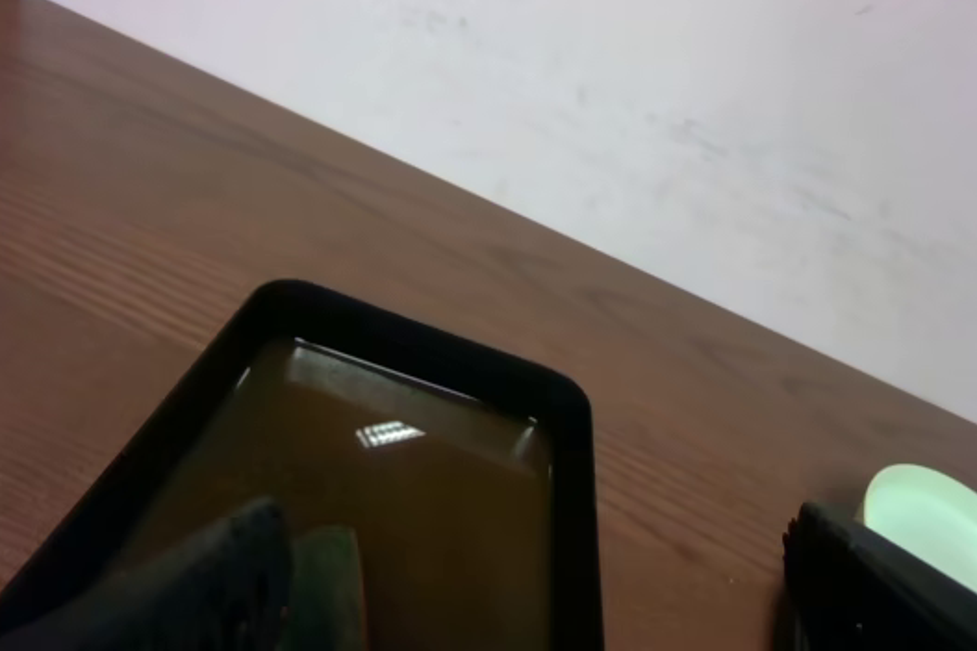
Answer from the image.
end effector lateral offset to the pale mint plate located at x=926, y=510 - Right 26.9 cm.
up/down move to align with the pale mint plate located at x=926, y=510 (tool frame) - Down 23.0 cm.
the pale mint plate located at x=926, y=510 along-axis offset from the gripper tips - 24.4 cm.
